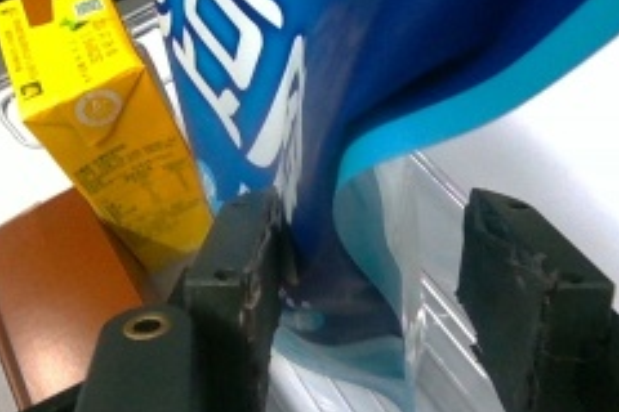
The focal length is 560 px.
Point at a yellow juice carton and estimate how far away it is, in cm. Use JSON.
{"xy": [94, 112], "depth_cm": 17.4}
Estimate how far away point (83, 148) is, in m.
0.184
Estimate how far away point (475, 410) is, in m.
0.213
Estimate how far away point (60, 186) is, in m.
0.295
